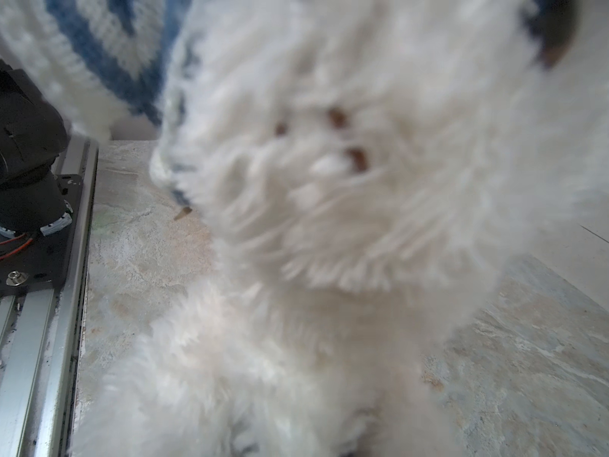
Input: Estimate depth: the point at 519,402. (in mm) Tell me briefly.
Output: Looks like 282 mm.
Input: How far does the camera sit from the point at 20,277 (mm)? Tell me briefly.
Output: Somewhere near 237 mm.
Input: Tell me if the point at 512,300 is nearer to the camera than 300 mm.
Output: no
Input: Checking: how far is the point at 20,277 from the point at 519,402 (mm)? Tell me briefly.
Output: I get 537 mm.
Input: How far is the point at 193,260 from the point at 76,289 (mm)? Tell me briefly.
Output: roughly 121 mm
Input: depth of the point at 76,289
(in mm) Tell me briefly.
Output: I'd estimate 256 mm.
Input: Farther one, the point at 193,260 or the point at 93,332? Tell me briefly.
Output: I'd go with the point at 193,260.
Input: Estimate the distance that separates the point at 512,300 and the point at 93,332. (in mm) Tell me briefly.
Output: Just about 550 mm.
